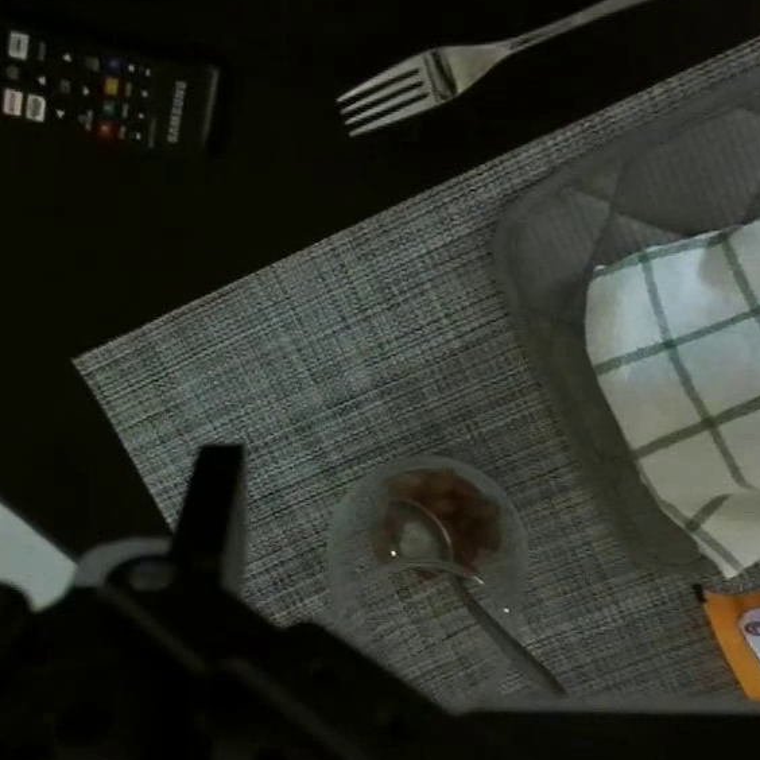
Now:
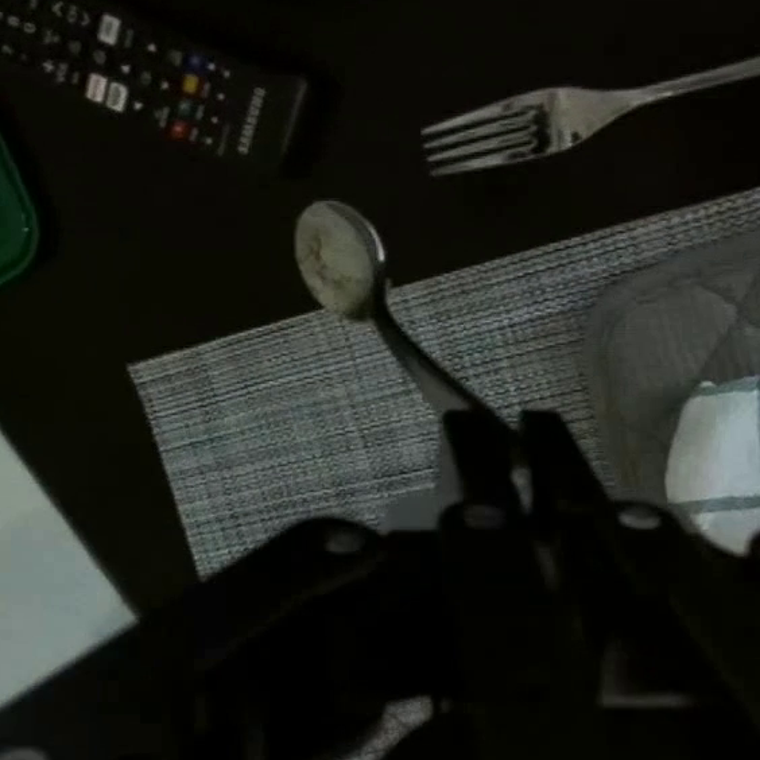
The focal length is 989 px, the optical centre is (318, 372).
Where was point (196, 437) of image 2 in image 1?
[152, 410]
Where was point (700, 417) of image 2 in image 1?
[603, 293]
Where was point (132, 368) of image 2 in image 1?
[78, 361]
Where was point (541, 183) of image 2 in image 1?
[436, 130]
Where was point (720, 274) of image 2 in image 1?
[592, 179]
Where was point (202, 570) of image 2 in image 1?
[174, 530]
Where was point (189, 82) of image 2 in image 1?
[110, 85]
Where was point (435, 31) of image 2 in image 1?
[328, 12]
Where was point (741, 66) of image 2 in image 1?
[583, 13]
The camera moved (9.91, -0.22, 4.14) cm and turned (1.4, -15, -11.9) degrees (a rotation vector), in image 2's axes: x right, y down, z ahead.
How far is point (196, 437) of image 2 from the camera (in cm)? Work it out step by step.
Match in image 1: (152, 410)
Lens distortion: small
Corrected for the turn = (152, 410) rotated by (-1.4, 15, 11.9) degrees = (404, 426)
Disparity in x = 404 - 196 = 208 px
Pixels from centre = 404 - 318 = 86 px
Depth = (focal length · move right - pixels from centre · move ahead) / disparity = (989 · 9.91 - 86 · 4.14) / 208 = (9800.99 - 356.04) / 208 = 9444.95 / 208 = 45.4 cm
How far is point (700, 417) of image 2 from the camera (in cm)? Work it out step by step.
Match in image 1: (603, 293)
Lens distortion: small
Corrected for the turn = (603, 293) rotated by (-1.4, 15, 11.9) degrees = (921, 406)
Disparity in x = 921 - 700 = 221 px
Pixels from centre = 921 - 318 = 603 px
Depth = (focal length · move right - pixels from centre · move ahead) / disparity = (989 · 9.91 - 603 · 4.14) / 221 = (9800.99 - 2496.42) / 221 = 7304.57 / 221 = 33.1 cm
